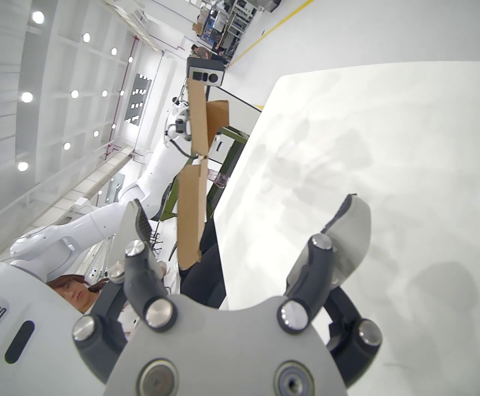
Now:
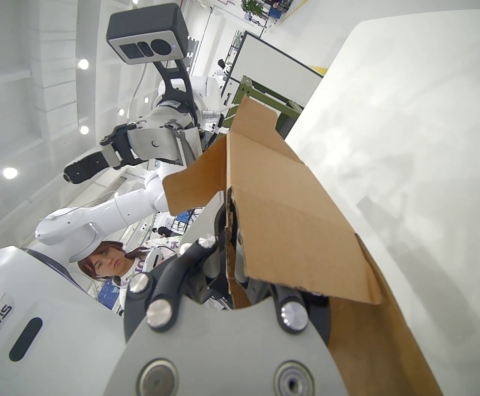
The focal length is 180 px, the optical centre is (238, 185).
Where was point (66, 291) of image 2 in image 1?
[53, 298]
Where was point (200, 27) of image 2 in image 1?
[152, 68]
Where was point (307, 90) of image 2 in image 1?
[251, 123]
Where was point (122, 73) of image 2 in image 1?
[69, 106]
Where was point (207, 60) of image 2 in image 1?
[161, 97]
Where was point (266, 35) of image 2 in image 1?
hidden
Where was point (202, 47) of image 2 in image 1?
[155, 85]
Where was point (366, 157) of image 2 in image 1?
[290, 156]
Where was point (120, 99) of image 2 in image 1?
[66, 133]
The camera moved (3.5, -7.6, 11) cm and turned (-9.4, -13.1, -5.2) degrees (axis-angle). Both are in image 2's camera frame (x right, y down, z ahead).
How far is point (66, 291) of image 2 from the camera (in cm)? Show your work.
Match in image 1: (53, 298)
Lens distortion: too large to triangulate
Depth by eye: about 32.4 cm
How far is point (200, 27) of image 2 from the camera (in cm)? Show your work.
Match in image 1: (152, 68)
Lens distortion: too large to triangulate
Depth by eye: about 503.9 cm
